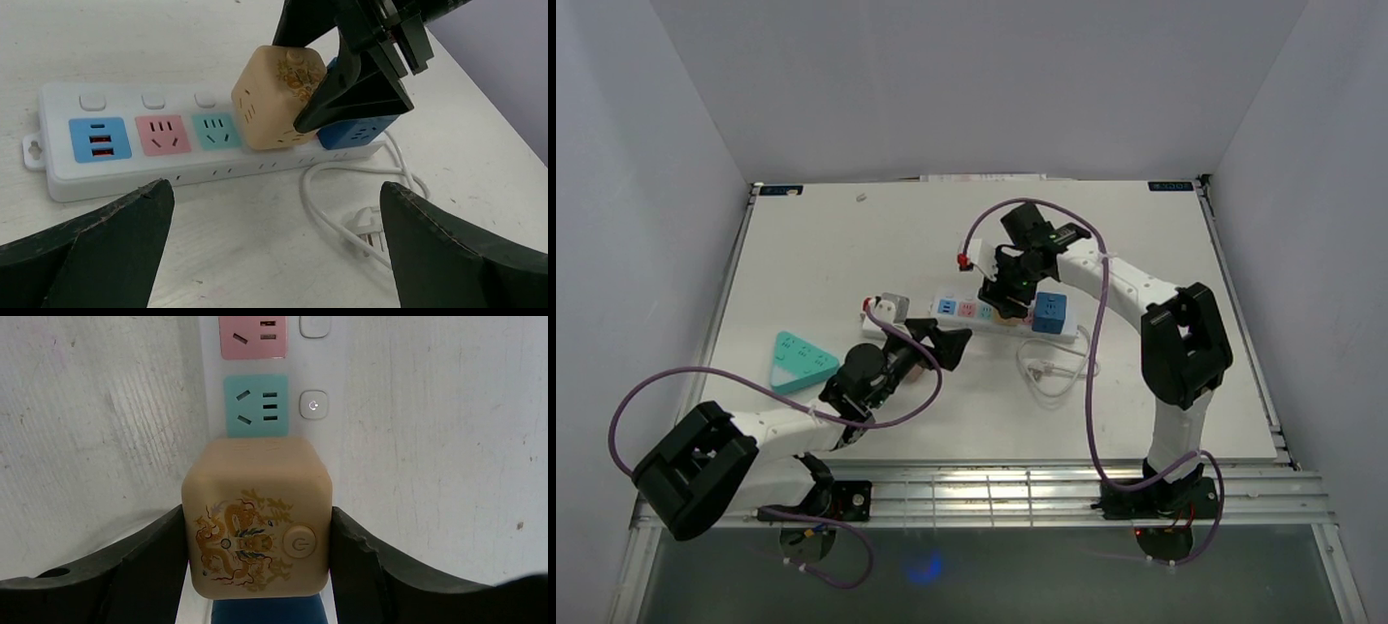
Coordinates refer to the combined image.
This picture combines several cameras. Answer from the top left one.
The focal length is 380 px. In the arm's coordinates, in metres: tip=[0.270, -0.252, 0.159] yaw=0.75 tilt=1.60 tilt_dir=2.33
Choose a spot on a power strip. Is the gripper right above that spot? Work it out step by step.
Power strip: at (122, 177)
Going straight down, the gripper lands at: (177, 301)
Gap right in the picture: about -0.057 m
Gap up in the picture: about 0.058 m
Picture right, in the arm's axes = (cos(yaw), sin(yaw)) = (cos(0.75), sin(0.75)) = (0.732, 0.682)
Picture up, in the arm's axes = (-sin(yaw), cos(yaw)) = (-0.682, 0.732)
Move = gap right * picture right + gap up * picture up = -0.057 * (0.732, 0.682) + 0.058 * (-0.682, 0.732) = (-0.081, 0.004) m
New position = tip + move = (0.270, -0.252) + (-0.081, 0.004) = (0.189, -0.248) m
Distance to move = sqrt((-0.081)^2 + 0.004^2) = 0.081 m
Lined up (within 0.02 m)? 0.081 >= 0.02, so no
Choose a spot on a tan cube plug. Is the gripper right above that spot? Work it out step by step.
Tan cube plug: at (276, 100)
Going straight down, the gripper lands at: (177, 301)
Gap right in the picture: about 0.017 m
Gap up in the picture: about 0.102 m
Picture right, in the arm's axes = (cos(yaw), sin(yaw)) = (cos(0.75), sin(0.75)) = (0.732, 0.682)
Picture up, in the arm's axes = (-sin(yaw), cos(yaw)) = (-0.682, 0.732)
Move = gap right * picture right + gap up * picture up = 0.017 * (0.732, 0.682) + 0.102 * (-0.682, 0.732) = (-0.057, 0.086) m
New position = tip + move = (0.270, -0.252) + (-0.057, 0.086) = (0.213, -0.166) m
Distance to move = sqrt((-0.057)^2 + 0.086^2) = 0.103 m
Lined up (within 0.02 m)? 0.103 >= 0.02, so no
